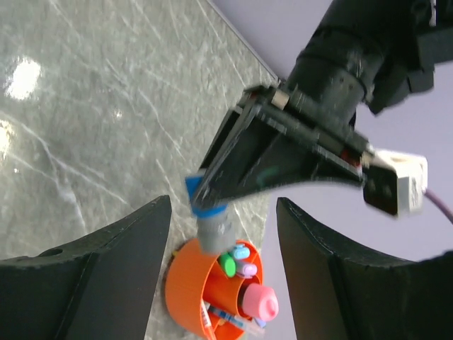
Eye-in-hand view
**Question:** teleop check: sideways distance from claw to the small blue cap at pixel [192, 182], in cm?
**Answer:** left: 2.4 centimetres

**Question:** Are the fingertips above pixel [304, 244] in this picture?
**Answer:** yes

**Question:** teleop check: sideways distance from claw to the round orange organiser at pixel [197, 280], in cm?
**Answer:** left: 4.1 centimetres

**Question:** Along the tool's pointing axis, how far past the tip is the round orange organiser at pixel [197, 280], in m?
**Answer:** 0.041 metres

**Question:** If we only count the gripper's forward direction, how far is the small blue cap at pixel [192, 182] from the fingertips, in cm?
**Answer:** 4.3 centimetres

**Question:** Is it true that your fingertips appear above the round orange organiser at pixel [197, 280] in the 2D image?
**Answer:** yes

